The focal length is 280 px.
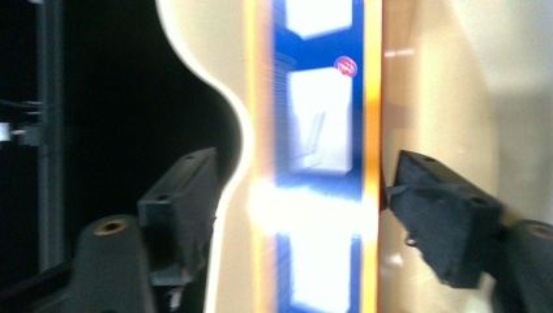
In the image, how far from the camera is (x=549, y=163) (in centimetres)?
16.5

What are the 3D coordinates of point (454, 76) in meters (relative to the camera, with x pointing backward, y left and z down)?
(-0.207, -0.131, -0.059)

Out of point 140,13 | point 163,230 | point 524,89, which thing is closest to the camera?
point 163,230

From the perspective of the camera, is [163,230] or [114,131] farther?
[114,131]

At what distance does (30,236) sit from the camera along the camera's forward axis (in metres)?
0.679

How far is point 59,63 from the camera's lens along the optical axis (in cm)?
66.4

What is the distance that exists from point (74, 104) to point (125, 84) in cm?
14.8

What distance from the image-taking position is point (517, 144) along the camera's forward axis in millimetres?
178

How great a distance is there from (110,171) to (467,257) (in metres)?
0.779

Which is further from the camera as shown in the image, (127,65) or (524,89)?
(127,65)

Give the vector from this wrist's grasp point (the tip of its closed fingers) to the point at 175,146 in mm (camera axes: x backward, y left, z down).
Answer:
(-541, 241, -28)

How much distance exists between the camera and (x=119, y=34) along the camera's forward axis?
646 millimetres

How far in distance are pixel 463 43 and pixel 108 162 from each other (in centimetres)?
74.4

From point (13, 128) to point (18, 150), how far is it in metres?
0.053

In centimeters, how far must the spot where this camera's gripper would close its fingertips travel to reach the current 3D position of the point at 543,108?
16.5

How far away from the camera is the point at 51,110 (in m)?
0.674

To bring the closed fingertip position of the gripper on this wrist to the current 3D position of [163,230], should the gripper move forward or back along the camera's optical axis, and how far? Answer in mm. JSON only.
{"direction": "back", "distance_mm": 44}

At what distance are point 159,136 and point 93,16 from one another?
1.033ft

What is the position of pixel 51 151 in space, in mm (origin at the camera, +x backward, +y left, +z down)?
(-681, 543, -10)

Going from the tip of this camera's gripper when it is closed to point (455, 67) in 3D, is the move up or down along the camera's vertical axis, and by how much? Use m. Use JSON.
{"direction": "up", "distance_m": 0.072}

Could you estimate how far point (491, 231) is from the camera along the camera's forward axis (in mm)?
65

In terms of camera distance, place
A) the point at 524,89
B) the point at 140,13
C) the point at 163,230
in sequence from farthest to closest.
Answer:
the point at 140,13 > the point at 524,89 > the point at 163,230

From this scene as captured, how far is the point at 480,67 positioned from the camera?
0.196 metres

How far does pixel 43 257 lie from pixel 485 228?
0.912 meters

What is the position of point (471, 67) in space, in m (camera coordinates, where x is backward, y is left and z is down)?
(-0.200, -0.139, -0.063)

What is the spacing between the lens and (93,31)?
0.654 m

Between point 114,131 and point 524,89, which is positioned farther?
point 114,131
